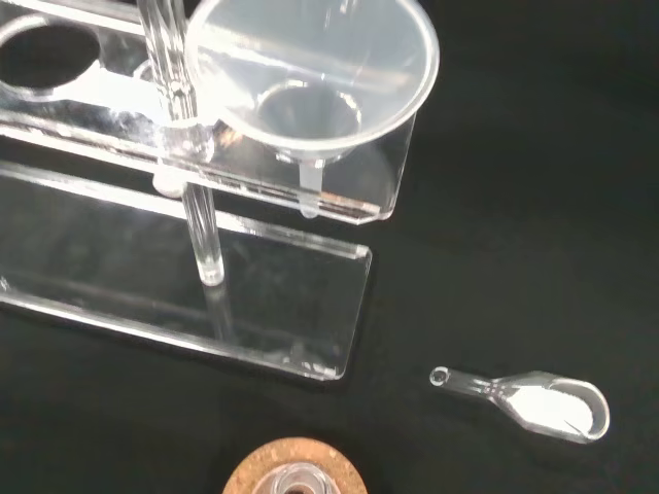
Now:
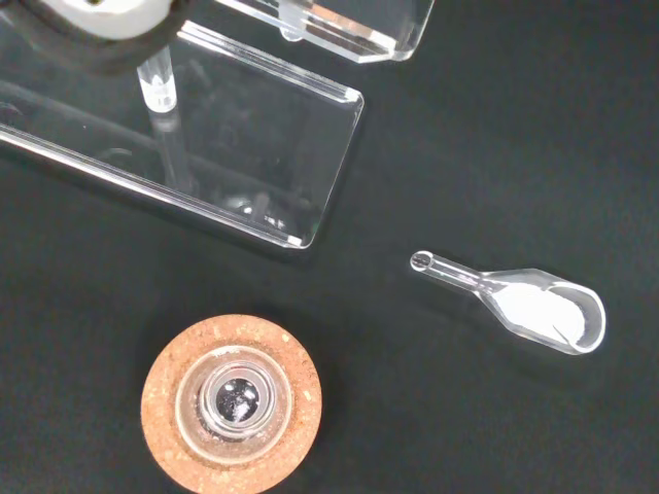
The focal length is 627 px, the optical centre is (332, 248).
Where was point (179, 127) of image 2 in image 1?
[227, 296]
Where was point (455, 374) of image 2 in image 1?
[485, 473]
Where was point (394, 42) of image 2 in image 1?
[379, 207]
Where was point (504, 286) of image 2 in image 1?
[515, 390]
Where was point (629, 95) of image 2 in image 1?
[587, 221]
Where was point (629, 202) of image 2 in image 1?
[606, 307]
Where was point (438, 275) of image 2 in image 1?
[455, 387]
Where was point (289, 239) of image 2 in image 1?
[325, 372]
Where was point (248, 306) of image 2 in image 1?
[298, 430]
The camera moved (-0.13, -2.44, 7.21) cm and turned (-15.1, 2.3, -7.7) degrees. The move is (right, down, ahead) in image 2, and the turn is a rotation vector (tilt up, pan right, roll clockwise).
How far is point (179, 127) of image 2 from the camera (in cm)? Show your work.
Same point in image 1: (227, 296)
Lens distortion: small
Without the rotation = (227, 296) rotated by (15.1, -2.3, 7.7) degrees = (204, 113)
Disparity in x = 204 − 179 = 25 px
Pixels from centre = 204 − 332 = -128 px
Depth = (focal length × move right − pixels from centre × move ahead) / disparity = (627 × (-0.13) − (-128) × 7.21) / 25 = (-81.51 − (-922.88)) / 25 = 841.37 / 25 = 33.7 cm
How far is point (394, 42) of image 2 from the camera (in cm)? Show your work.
Same point in image 1: (379, 207)
Lens distortion: small
Without the rotation = (379, 207) rotated by (15.1, -2.3, 7.7) degrees = (372, 40)
Disparity in x = 372 − 394 = -22 px
Pixels from centre = 372 − 332 = 40 px
Depth = (focal length × move right − pixels from centre × move ahead) / disparity = (627 × (-0.13) − 40 × 7.21) / (-22) = (-81.51 − 288.4) / (-22) = -369.91 / (-22) = 16.8 cm
